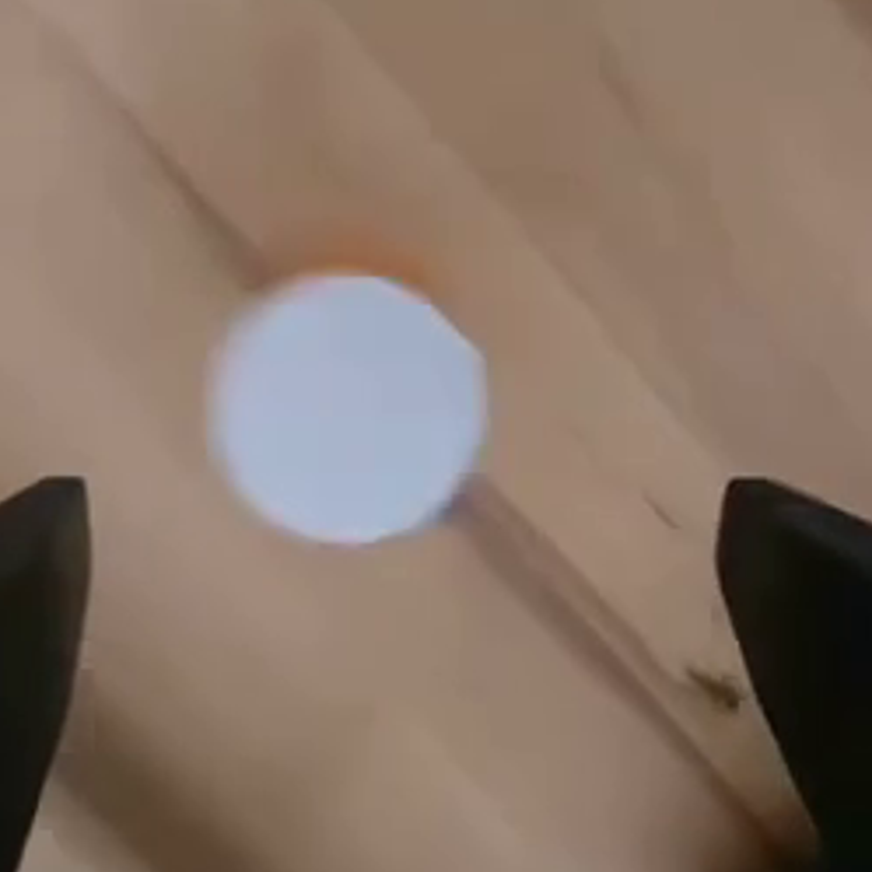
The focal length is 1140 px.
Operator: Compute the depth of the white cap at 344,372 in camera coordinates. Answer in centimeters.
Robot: I'd say 18.5 centimeters.
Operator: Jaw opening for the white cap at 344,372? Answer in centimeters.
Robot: Around 4.5 centimeters across.
